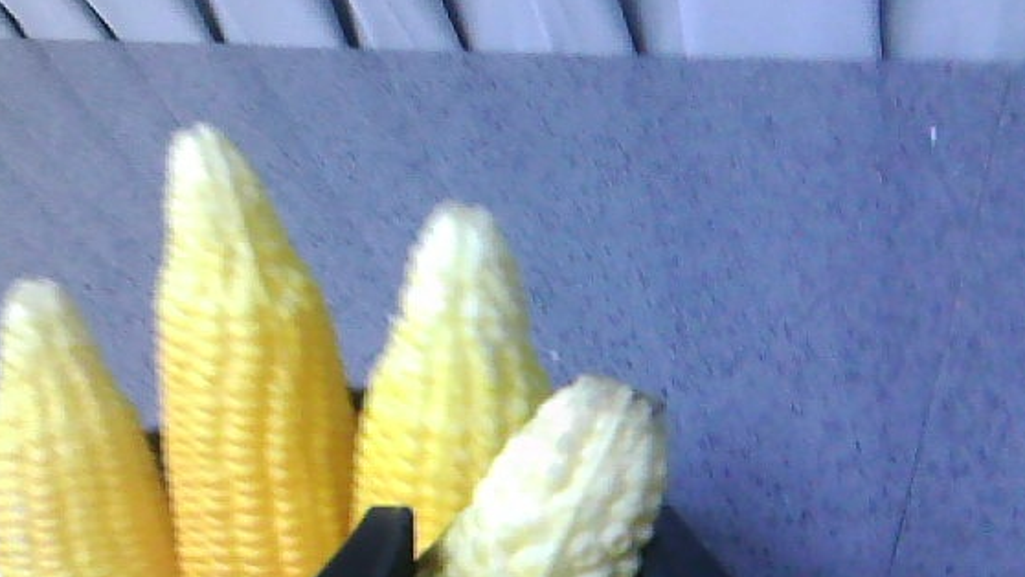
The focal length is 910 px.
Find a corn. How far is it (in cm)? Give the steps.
Position in the image: (256, 407)
Edges: (163, 402), (346, 385)
Size in pixels = √((346 - 163)² + (402 - 385)²) = 184 px
Physical size ≈ 4.1 cm
Depth = focal length · physical size / size in pixels = 910 · 4.1 / 184 = 20.3 cm
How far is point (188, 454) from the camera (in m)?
0.21
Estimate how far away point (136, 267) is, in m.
0.55
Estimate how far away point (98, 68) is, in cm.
70.9
